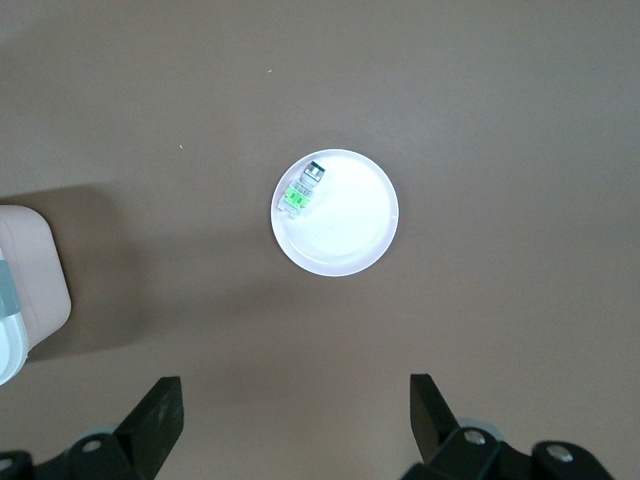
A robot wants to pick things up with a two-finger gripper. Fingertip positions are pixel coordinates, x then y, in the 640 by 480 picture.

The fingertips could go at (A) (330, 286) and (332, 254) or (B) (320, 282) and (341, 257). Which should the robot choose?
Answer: A

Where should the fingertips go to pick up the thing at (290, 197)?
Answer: [[271, 191], [314, 202]]

